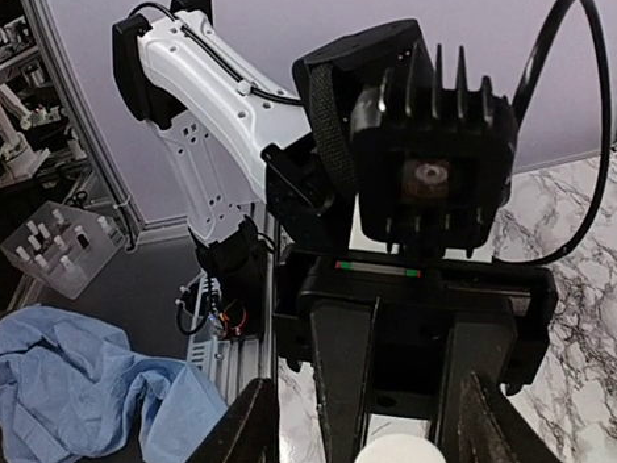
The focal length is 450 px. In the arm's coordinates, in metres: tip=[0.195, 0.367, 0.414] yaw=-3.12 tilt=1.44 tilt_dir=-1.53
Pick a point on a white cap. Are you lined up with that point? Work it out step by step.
White cap: pixel (399, 461)
Going straight down, the gripper lands: below the image
Offset right in the image: about 0.007 m
Offset up in the image: about -0.024 m, ignoring height (the point only appears above the landing spot because of the viewpoint)
Image right, in the arm's axes = (cos(yaw), sin(yaw)) = (cos(-3.12), sin(-3.12)) = (-1.000, -0.022)
Image up, in the arm's axes = (-sin(yaw), cos(yaw)) = (0.022, -1.000)
Move = offset right * image right + offset up * image up = 0.007 * (-1.000, -0.022) + (-0.024) * (0.022, -1.000) = (-0.008, 0.024) m
New position = tip + move = (0.195, 0.367) + (-0.008, 0.024) = (0.187, 0.391) m
Distance to move = sqrt((-0.008)^2 + 0.024^2) = 0.025 m
Lined up (within 0.02 m)? 0.025 >= 0.02, so no
